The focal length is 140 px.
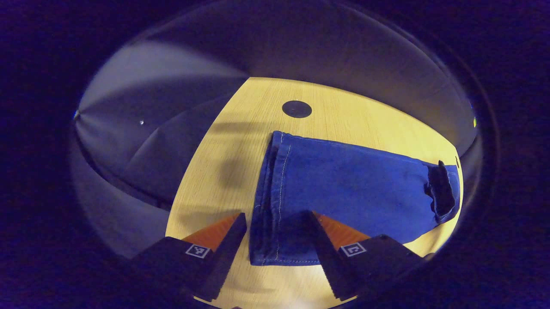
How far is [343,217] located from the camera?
139 mm

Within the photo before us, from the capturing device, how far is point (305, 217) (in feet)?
0.47

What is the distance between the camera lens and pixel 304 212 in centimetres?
14.7
